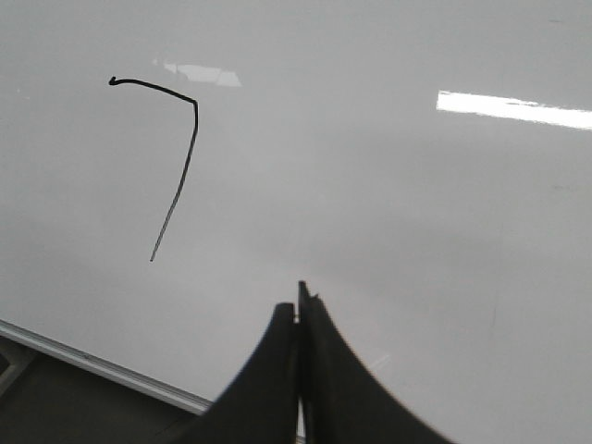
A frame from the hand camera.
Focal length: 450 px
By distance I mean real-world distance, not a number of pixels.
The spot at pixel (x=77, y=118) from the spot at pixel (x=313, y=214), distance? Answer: About 9.8 inches apart.
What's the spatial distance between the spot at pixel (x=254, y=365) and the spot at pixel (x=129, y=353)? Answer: About 16.3 inches, straight-line.
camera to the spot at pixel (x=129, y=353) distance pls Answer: It's about 17.7 inches away.
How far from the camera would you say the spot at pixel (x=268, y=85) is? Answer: Depth: 14.3 inches.
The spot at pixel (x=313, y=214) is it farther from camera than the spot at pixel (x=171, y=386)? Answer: No
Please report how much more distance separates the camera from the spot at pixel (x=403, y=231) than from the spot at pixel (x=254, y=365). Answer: That's about 9.8 inches.
